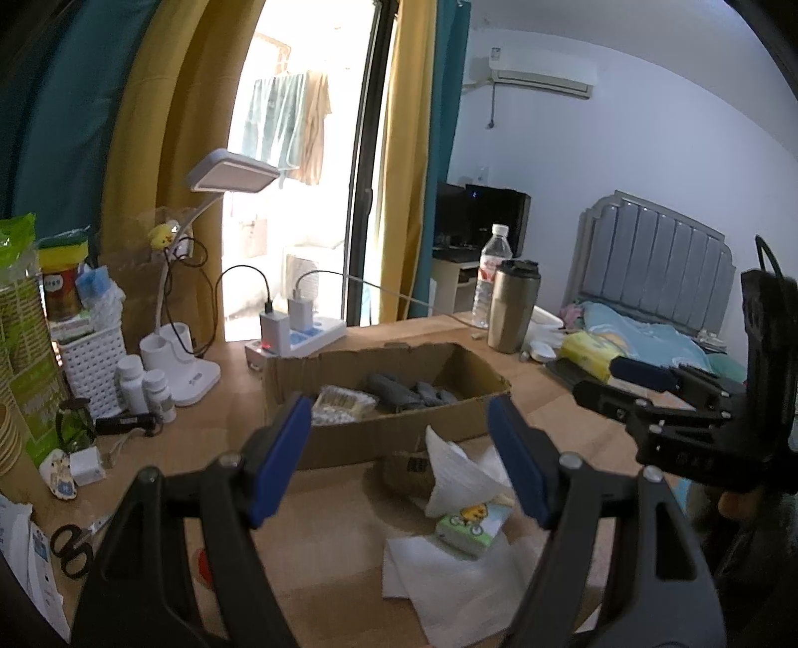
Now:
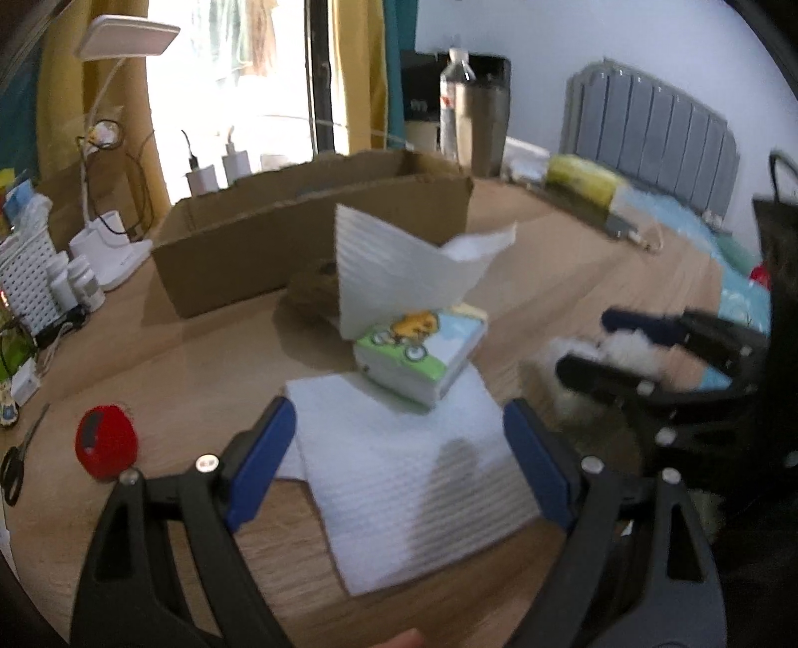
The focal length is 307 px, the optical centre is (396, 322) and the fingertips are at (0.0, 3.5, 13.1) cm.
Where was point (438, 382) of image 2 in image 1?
[487, 545]
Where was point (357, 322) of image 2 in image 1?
[440, 510]
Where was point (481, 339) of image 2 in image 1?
[509, 515]
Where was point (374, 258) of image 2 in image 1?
[462, 483]
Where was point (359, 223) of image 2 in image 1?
[454, 459]
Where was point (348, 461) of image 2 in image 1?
[433, 588]
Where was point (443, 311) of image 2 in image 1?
[490, 502]
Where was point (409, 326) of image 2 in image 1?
[471, 512]
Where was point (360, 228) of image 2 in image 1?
[454, 460]
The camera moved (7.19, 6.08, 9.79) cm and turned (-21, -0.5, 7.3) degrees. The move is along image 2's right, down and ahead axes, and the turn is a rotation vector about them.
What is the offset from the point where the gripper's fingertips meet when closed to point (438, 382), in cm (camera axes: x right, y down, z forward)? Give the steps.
Match in image 1: (487, 545)
Lens distortion: too large to triangulate
Depth by eye ≈ 13.2 cm
Right of the camera = (x - centre x) * depth / focal length = (438 - 396) * 13.2 / 307 = 1.8 cm
Down from the camera = (y - centre y) * depth / focal length = (382 - 322) * 13.2 / 307 = 2.6 cm
From the fingertips = (right, down, depth) - fingertips = (1.8, 2.6, 13.2) - (0.0, 3.5, 13.1) = (1.8, -0.9, 0.1) cm
Between the fingers? yes
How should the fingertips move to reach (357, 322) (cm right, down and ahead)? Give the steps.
Match in image 1: (440, 510)
Lens distortion: too large to triangulate
Depth by eye ≈ 15.6 cm
Right of the camera = (x - centre x) * depth / focal length = (357 - 396) * 15.6 / 307 = -2.0 cm
Down from the camera = (y - centre y) * depth / focal length = (322 - 322) * 15.6 / 307 = 0.0 cm
From the fingertips = (right, down, depth) - fingertips = (-2.0, 0.0, 15.6) - (0.0, 3.5, 13.1) = (-2.0, -3.5, 2.5) cm
Between the fingers? no
